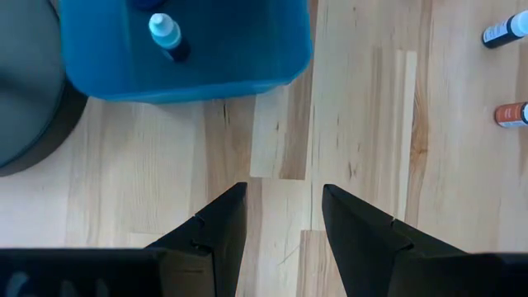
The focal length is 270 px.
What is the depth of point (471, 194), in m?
0.228
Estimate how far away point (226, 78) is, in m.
0.207
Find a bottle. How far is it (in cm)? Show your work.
Pixel: (508, 31)
Edge pixels: (503, 21), (511, 41)
Span in pixels = √((511 - 503)² + (41 - 21)²) = 22 px
Actual span ≈ 1.7 cm
Depth = focal length × actual span / span in pixels = 270 × 1.7 / 22 = 20.9 cm
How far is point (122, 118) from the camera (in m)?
0.200
